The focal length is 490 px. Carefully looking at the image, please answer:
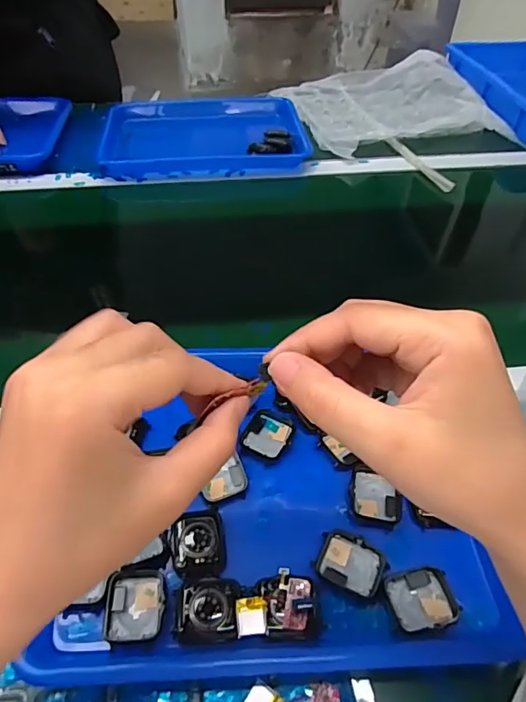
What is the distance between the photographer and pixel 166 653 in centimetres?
30.3

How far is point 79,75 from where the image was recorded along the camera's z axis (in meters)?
0.934

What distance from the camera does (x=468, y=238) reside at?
165.9 centimetres

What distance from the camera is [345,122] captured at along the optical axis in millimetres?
827

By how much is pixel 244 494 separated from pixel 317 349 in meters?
0.206

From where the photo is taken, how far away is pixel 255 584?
0.328 metres

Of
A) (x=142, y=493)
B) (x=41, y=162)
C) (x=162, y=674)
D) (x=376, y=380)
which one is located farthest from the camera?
(x=41, y=162)

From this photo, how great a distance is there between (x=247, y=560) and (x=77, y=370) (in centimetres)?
23.0

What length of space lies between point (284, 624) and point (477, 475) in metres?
0.192

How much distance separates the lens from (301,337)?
0.661 ft

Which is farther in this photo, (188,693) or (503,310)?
(503,310)

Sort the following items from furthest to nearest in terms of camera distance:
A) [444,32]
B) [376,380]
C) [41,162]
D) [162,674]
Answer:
[444,32], [41,162], [162,674], [376,380]

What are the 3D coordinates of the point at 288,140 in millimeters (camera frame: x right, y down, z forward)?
(41, -338, 774)

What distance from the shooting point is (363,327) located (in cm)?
19.0

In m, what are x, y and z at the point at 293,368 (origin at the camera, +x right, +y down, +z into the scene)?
(0.012, 0.007, 0.194)

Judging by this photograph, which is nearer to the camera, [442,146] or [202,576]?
[202,576]

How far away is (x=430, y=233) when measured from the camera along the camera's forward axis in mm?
1770

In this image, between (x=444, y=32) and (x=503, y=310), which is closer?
(x=503, y=310)

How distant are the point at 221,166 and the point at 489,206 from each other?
1.168 meters

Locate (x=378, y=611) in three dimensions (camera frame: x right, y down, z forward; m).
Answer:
(0.074, 0.169, 0.324)

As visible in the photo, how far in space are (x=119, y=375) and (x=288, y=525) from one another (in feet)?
0.781

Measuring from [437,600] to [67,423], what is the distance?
289 mm

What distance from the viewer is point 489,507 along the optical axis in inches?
6.97
